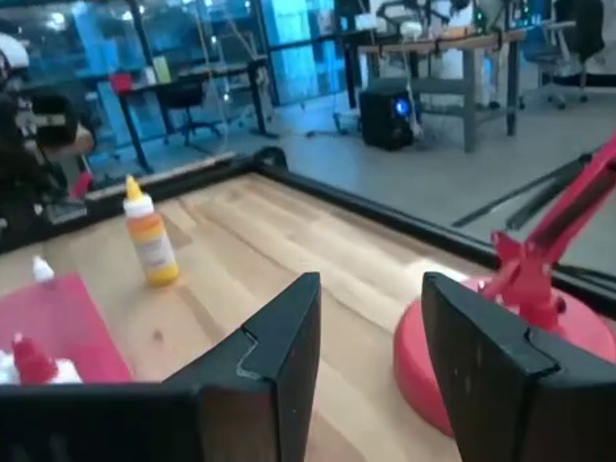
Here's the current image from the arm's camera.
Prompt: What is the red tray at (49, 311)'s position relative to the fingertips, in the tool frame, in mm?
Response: 257 left, 139 down, 216 forward

